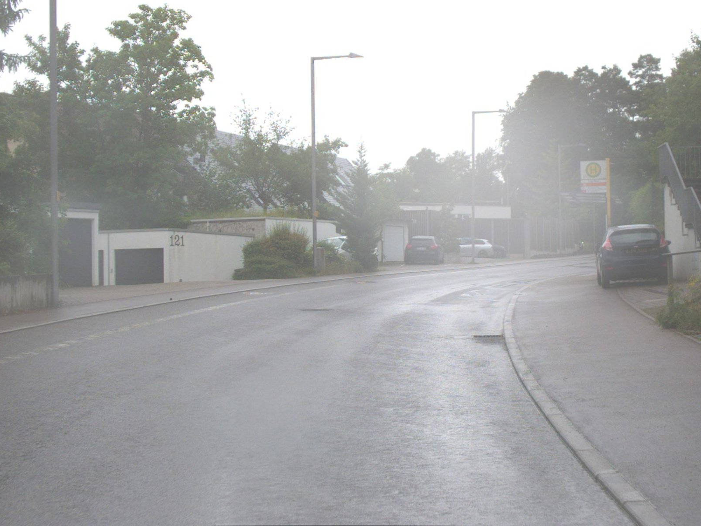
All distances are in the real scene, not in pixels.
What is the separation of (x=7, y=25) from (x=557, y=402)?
1948cm

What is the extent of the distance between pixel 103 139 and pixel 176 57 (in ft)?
20.5

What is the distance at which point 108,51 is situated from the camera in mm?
65655

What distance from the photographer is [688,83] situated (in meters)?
43.7

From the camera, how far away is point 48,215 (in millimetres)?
29976

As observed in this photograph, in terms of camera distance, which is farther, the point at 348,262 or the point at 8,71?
the point at 348,262

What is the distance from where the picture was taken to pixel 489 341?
74.7 ft

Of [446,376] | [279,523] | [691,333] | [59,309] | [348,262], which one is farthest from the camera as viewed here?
[348,262]

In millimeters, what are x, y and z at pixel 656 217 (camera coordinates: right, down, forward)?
(8841, -1309, 43522)

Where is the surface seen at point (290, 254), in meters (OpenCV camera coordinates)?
(-2.19, -0.30, 54.60)

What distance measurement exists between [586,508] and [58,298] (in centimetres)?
2193

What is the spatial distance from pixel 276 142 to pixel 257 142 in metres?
0.99

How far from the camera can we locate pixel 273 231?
206 ft

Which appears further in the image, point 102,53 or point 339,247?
point 102,53

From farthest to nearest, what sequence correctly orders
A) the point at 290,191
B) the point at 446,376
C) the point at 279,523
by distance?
the point at 290,191 → the point at 446,376 → the point at 279,523

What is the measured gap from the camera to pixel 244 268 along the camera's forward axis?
202ft

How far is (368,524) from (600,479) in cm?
225

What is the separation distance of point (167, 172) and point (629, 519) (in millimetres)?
61546

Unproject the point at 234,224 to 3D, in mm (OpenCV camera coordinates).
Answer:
(-4938, -1629, 63813)

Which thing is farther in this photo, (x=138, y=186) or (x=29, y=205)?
(x=138, y=186)

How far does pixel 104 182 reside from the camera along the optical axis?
6851cm

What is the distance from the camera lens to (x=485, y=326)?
26428 millimetres

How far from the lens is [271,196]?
246 feet
